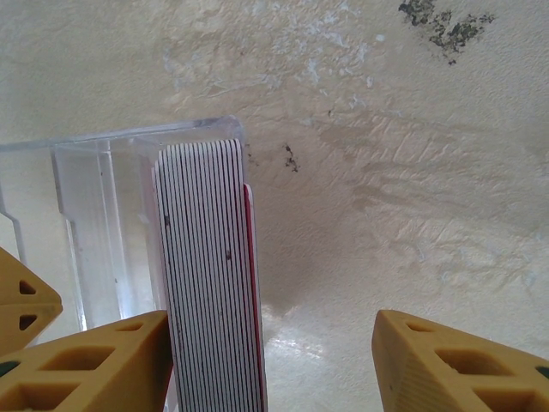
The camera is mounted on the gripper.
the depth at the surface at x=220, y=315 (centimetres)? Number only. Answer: 7.1
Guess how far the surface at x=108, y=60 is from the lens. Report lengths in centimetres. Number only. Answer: 15.2
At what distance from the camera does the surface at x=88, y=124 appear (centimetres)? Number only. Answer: 15.9
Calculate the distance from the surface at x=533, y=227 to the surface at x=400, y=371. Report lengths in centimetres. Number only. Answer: 9.0
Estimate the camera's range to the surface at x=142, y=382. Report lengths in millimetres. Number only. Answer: 74
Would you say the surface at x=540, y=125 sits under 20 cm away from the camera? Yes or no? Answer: yes
